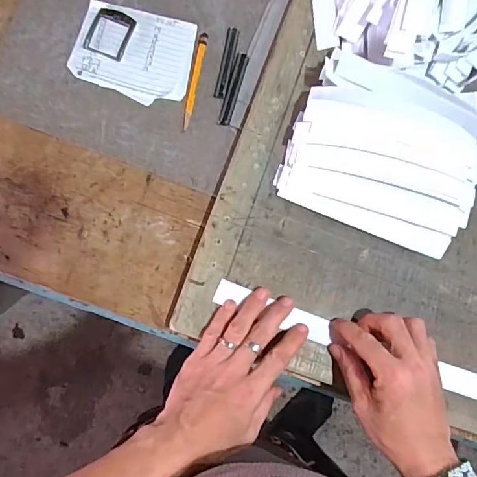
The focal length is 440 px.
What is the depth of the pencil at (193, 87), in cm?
50.5
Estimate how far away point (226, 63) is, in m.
0.511
